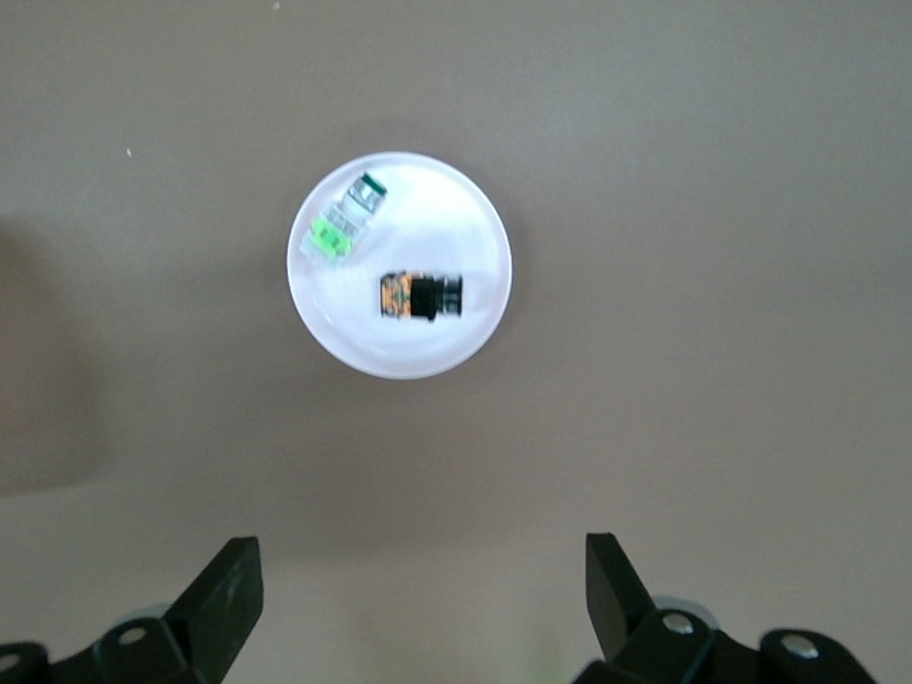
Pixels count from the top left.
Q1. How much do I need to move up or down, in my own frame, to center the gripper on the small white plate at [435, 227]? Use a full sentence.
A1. In the tool frame, the up-or-down offset from the tool line to the small white plate at [435, 227] is 0.12 m up.

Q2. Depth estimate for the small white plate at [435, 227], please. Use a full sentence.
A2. The depth at the small white plate at [435, 227] is 0.46 m.

